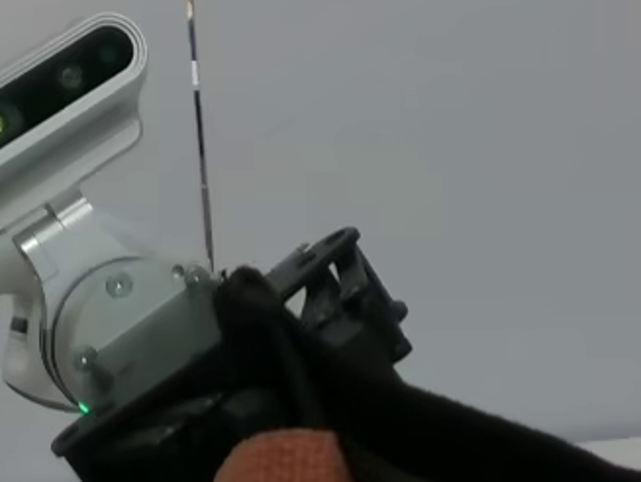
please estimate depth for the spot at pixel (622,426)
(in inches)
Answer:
Estimated at 34.7 inches.
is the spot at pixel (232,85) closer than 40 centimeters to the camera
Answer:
No.
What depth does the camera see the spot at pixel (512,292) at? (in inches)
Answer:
Its depth is about 33.2 inches.
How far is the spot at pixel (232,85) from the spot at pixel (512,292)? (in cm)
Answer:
Close to 24.7 centimeters.
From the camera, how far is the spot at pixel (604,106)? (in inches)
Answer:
Maybe 32.2 inches.
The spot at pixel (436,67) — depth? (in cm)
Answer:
Looks like 79.4 centimeters.
